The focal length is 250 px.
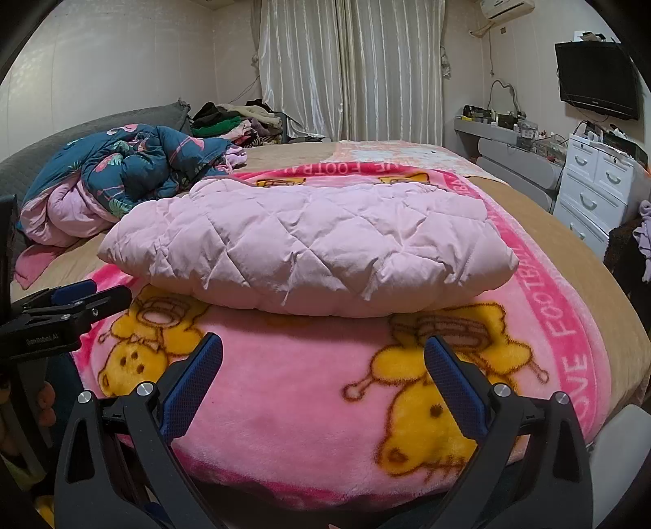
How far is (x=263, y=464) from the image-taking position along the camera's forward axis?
0.16 metres

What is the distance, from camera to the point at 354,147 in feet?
4.73

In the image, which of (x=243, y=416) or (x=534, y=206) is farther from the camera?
(x=534, y=206)

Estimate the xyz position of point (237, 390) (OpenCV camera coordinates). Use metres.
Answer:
(-0.085, 0.121, 0.215)

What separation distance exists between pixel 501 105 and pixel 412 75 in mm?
1067

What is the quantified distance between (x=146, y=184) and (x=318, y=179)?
0.72 m

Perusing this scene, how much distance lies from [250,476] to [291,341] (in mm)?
150

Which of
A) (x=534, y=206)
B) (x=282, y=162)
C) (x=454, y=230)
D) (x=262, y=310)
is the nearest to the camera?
(x=454, y=230)

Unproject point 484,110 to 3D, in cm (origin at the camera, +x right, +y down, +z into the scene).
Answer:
(185.8, -180.5, 200.3)

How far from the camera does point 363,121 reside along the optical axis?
8.138ft

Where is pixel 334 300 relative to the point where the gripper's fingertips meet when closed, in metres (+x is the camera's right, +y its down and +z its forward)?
(0.010, -0.004, 0.114)

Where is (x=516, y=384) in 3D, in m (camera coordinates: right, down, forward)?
(0.195, 0.118, 0.174)

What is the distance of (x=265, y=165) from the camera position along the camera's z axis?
1148 millimetres

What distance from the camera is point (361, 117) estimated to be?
8.058ft

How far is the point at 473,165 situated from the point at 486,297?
1091 mm

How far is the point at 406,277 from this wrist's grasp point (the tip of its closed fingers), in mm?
118

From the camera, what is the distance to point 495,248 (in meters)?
0.20

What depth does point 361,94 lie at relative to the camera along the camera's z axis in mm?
2280

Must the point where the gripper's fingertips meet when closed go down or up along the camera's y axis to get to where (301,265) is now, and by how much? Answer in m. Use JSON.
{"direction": "up", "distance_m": 0.038}

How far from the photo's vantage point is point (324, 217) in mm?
278

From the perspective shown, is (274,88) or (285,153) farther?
(274,88)

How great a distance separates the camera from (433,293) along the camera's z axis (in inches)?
8.59

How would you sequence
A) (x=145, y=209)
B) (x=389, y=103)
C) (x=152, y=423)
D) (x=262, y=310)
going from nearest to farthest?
1. (x=152, y=423)
2. (x=262, y=310)
3. (x=145, y=209)
4. (x=389, y=103)

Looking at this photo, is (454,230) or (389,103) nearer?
(454,230)

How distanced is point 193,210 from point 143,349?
20.8cm

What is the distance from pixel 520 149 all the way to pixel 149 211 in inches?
86.47

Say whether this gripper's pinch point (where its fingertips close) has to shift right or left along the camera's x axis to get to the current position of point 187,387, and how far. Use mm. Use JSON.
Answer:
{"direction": "left", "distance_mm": 52}
